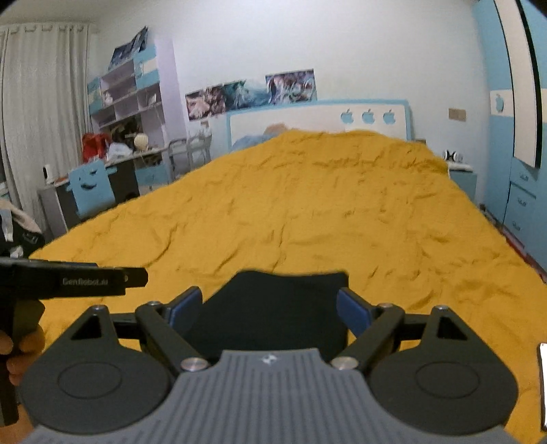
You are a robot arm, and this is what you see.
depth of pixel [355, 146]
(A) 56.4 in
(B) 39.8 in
(A) 56.4 in
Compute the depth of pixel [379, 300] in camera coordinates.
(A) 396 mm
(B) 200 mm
(A) 396 mm
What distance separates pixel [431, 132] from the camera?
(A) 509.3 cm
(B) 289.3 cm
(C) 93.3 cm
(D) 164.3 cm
(D) 164.3 cm
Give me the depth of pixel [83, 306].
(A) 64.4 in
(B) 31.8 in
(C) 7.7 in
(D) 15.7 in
(D) 15.7 in
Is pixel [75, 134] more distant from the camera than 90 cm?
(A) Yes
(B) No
(A) Yes
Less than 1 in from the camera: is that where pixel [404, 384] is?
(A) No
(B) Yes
(A) No
